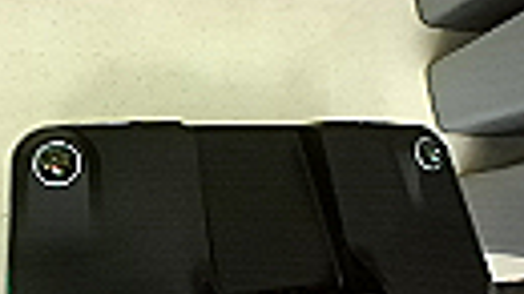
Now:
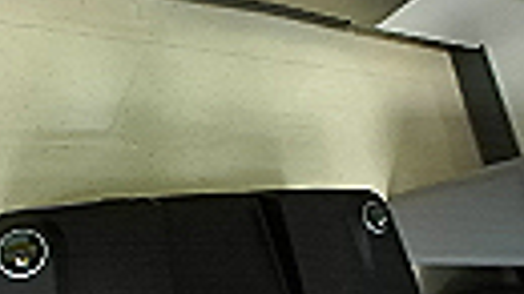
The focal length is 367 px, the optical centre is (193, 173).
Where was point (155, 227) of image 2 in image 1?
[187, 149]
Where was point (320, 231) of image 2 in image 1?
[364, 164]
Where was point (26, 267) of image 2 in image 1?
[60, 177]
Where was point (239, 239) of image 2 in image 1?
[276, 170]
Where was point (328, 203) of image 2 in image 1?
[375, 136]
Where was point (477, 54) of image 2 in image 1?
out of view
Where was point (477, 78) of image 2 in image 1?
out of view
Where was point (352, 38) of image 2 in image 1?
out of view
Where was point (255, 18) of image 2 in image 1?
out of view
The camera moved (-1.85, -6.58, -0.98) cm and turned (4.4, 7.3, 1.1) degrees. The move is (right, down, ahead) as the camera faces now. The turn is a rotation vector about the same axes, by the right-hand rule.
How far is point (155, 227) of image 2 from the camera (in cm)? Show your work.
Same point in image 1: (187, 149)
Lens distortion: small
Corrected for the turn = (187, 149) rotated by (-4.4, -7.3, -1.1) degrees = (140, 178)
Disparity in y = 178 − 227 = -49 px
Pixels from centre = 178 − 173 = 5 px
Depth = (focal length × move down − pixels from centre × move ahead) ÷ disparity = (367 × (-6.58) − 5 × (-0.98)) ÷ (-49) = (-2414.86 − (-4.9)) ÷ (-49) = -2409.96 ÷ (-49) = 49.2 cm
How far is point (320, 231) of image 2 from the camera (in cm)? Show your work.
Same point in image 1: (364, 164)
Lens distortion: small
Corrected for the turn = (364, 164) rotated by (-4.4, -7.3, -1.1) degrees = (310, 189)
Disparity in y = 189 − 231 = -42 px
Pixels from centre = 189 − 173 = 16 px
Depth = (focal length × move down − pixels from centre × move ahead) ÷ disparity = (367 × (-6.58) − 16 × (-0.98)) ÷ (-42) = (-2414.86 − (-15.68)) ÷ (-42) = -2399.18 ÷ (-42) = 57.1 cm
